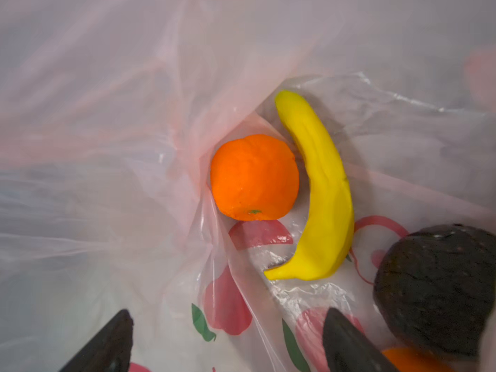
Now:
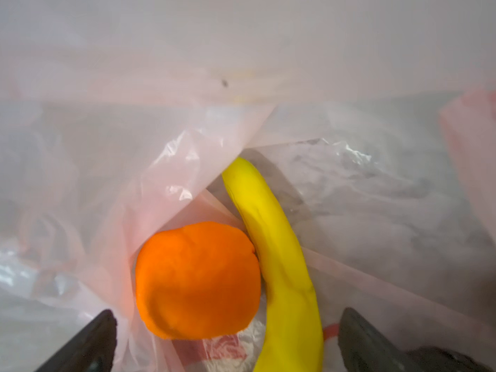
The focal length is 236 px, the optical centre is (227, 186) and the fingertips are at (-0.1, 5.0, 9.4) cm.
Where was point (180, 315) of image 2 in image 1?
[243, 186]
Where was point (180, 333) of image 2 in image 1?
[242, 200]
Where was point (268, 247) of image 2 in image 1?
[312, 153]
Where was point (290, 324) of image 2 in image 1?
[328, 203]
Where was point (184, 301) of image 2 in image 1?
[248, 177]
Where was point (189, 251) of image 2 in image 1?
[248, 148]
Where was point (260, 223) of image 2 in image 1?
[306, 135]
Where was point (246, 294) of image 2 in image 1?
[288, 175]
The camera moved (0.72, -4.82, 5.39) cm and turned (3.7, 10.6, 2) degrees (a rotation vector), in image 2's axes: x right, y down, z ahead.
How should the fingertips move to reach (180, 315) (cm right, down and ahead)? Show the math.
In image 1: (243, 186)
Lens distortion: small
With the camera's turn undone = (243, 186) rotated by (-3.7, -10.6, -2) degrees = (199, 202)
Shift in y = 202 − 315 = -113 px
Pixels from centre = 202 − 186 = 16 px
Depth = (focal length × move down − pixels from centre × move ahead) ÷ shift = (236 × (-4.82) − 16 × 5.39) ÷ (-113) = (-1137.52 − 86.24) ÷ (-113) = -1223.76 ÷ (-113) = 10.8 cm
Right of the camera ≈ -2.2 cm
Down from the camera ≈ 5.5 cm
From the fingertips = (right, down, depth) − fingertips = (-2.2, 5.5, 10.8) − (-0.1, 5.0, 9.4) = (-2.1, 0.5, 1.4) cm
If I closed now, would that point be between the fingertips? maybe
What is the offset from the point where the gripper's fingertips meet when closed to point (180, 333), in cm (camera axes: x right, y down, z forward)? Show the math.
In image 1: (242, 200)
Lens distortion: small
With the camera's turn undone = (242, 200) rotated by (-3.7, -10.6, -2) degrees = (199, 216)
Shift in y = 216 − 333 = -117 px
Pixels from centre = 216 − 186 = 30 px
Depth = (focal length × move down − pixels from centre × move ahead) ÷ shift = (236 × (-4.82) − 30 × 5.39) ÷ (-117) = (-1137.52 − 161.7) ÷ (-117) = -1299.22 ÷ (-117) = 11.1 cm
Right of the camera ≈ -2.2 cm
Down from the camera ≈ 6.5 cm
From the fingertips = (right, down, depth) − fingertips = (-2.2, 6.5, 11.1) − (-0.1, 5.0, 9.4) = (-2.1, 1.5, 1.7) cm
If I closed now, would that point be between the fingertips? no
